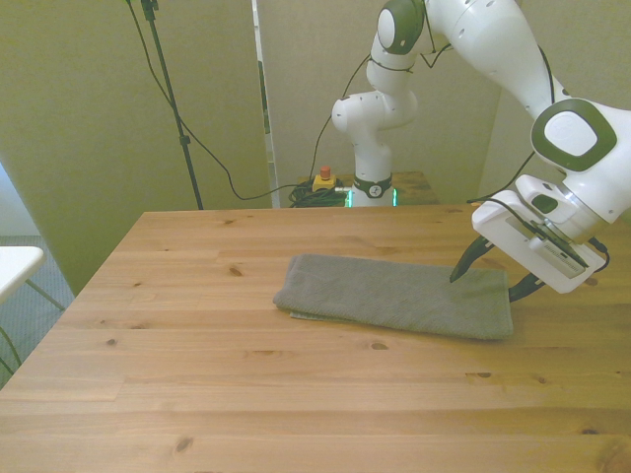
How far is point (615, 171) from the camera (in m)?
0.50
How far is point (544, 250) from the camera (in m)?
0.59
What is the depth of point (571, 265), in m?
0.59
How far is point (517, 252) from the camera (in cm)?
59.6
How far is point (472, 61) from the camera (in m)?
0.66
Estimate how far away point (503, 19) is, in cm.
60.8
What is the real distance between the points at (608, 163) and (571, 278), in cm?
18.5
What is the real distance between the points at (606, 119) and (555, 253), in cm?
19.7
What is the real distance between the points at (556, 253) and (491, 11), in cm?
39.3
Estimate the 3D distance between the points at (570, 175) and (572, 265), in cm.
14.0
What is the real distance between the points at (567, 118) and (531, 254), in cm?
20.0
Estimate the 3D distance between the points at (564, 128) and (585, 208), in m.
0.11
